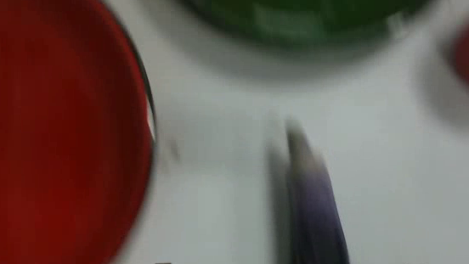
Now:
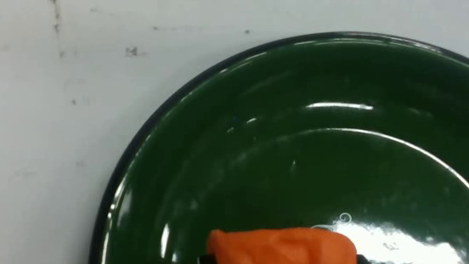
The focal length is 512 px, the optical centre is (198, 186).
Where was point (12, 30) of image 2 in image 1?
out of view
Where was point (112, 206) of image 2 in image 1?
out of view
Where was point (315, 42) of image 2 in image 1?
out of view
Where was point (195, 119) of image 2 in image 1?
out of view
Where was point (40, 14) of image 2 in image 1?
out of view
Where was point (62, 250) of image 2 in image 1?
out of view
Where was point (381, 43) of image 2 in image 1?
out of view
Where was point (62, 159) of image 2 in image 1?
out of view
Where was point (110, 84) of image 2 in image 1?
out of view
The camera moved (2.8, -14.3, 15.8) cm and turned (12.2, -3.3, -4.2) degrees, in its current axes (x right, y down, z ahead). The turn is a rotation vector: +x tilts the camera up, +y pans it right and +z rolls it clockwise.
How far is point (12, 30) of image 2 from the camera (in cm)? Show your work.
Match in image 1: out of view, so can't triangulate
Depth by eye ≈ 30.2 cm
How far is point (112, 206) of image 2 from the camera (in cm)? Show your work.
Match in image 1: out of view, so can't triangulate
Depth by eye ≈ 23.3 cm
